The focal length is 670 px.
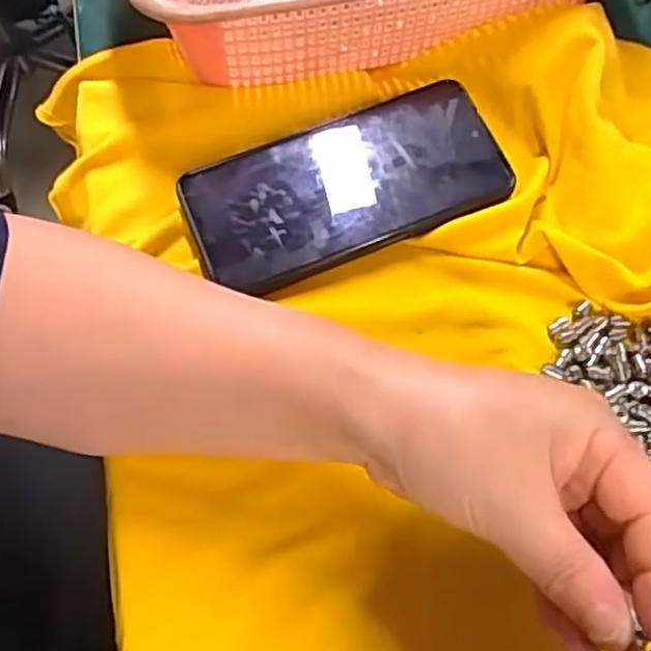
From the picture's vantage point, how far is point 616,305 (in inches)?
12.59

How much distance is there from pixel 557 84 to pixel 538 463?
0.227m

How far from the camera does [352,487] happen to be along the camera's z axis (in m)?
0.284

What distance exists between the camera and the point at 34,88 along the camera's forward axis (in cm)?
135.7

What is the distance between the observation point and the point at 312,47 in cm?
35.9

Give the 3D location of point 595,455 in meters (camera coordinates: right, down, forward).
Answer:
(0.085, 0.041, 0.207)

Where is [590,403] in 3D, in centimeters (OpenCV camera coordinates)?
(8.6, 2.5, 21.3)

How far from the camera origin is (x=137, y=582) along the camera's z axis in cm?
27.6

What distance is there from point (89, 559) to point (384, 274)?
0.320 metres

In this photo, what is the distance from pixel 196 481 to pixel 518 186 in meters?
0.214

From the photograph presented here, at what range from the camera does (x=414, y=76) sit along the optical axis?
38.8cm

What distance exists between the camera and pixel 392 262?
1.112 feet

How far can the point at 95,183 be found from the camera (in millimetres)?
365

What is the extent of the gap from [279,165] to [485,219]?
0.109m

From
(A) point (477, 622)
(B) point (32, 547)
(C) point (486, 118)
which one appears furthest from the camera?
(B) point (32, 547)

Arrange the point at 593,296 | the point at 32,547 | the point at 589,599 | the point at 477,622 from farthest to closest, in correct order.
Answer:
the point at 32,547 → the point at 593,296 → the point at 477,622 → the point at 589,599

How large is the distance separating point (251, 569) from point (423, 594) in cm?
7.0

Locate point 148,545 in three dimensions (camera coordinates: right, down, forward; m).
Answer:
(-0.074, 0.093, 0.282)

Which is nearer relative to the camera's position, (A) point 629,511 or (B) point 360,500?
(A) point 629,511

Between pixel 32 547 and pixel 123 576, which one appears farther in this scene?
pixel 32 547

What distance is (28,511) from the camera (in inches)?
18.91

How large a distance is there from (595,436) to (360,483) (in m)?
0.109

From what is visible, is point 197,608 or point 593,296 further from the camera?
point 593,296
